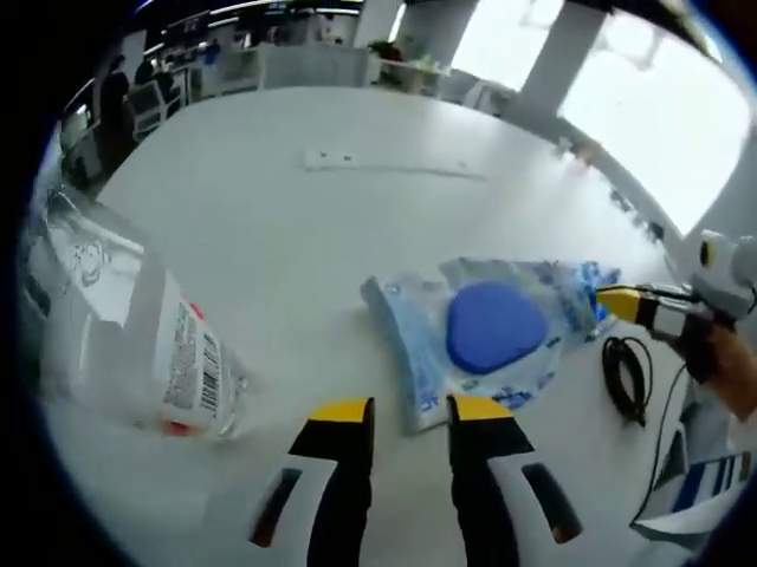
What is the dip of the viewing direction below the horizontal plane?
53 deg
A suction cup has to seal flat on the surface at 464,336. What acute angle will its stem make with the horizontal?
88 deg
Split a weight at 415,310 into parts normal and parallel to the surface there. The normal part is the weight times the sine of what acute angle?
76 deg
